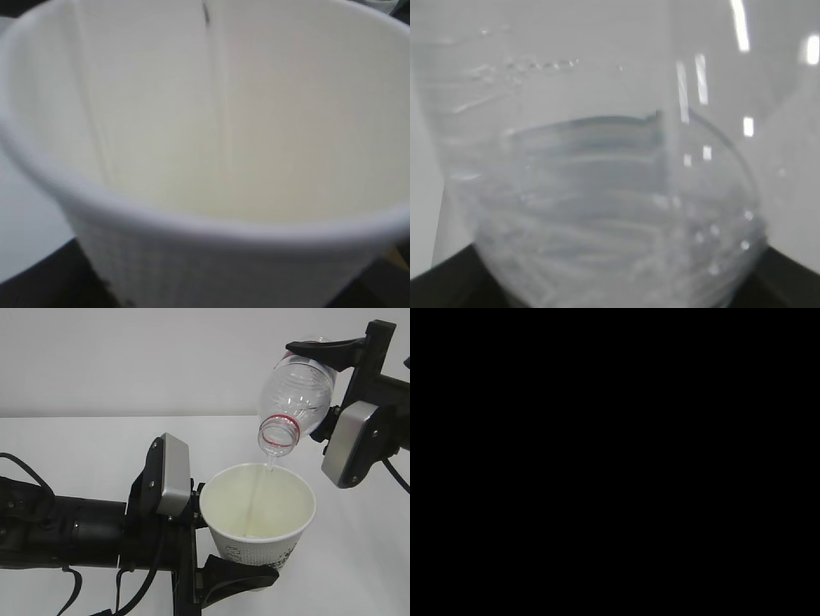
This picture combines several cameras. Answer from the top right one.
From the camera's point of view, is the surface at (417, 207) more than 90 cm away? No
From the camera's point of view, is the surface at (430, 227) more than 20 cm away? Yes
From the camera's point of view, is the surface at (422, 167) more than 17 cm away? Yes
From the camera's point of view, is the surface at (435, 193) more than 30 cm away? Yes
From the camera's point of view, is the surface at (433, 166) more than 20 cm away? Yes
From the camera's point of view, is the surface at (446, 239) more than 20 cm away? Yes
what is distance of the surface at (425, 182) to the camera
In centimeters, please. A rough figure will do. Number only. 41
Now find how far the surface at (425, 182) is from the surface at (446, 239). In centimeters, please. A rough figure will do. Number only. 8
